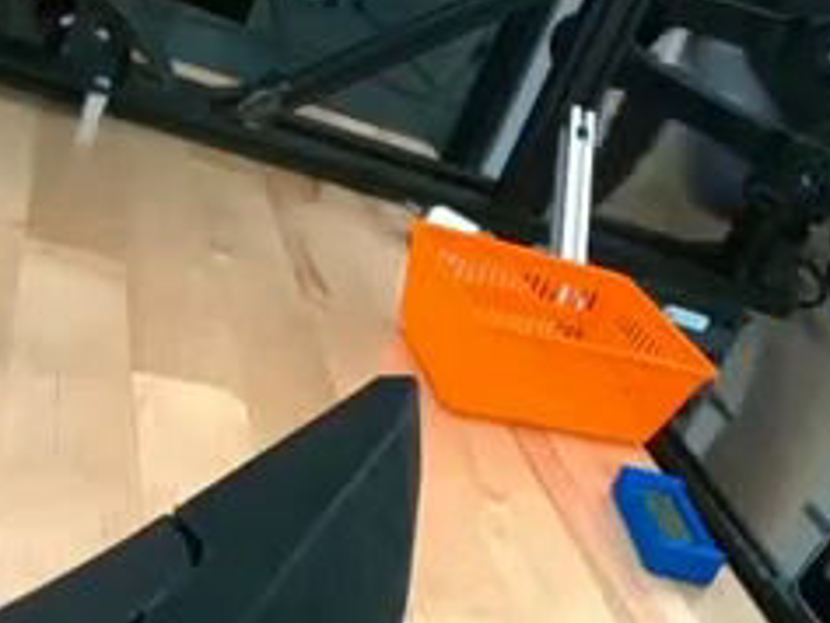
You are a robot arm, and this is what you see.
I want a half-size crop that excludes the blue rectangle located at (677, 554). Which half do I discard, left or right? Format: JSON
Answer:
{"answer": "right"}
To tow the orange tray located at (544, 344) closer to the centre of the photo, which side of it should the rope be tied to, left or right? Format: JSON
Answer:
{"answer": "left"}
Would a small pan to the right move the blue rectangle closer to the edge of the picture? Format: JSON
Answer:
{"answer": "no"}
